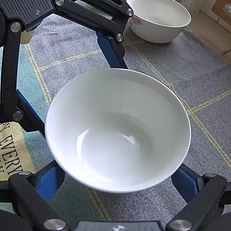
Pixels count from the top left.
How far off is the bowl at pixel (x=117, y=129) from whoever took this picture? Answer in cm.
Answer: 18.1
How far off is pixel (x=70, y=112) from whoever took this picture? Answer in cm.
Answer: 16.3
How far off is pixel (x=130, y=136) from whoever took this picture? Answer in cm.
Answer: 17.8
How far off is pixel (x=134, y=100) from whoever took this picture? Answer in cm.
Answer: 18.0
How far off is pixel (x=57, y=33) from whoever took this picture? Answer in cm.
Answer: 33.0
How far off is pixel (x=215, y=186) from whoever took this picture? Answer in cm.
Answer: 8.4
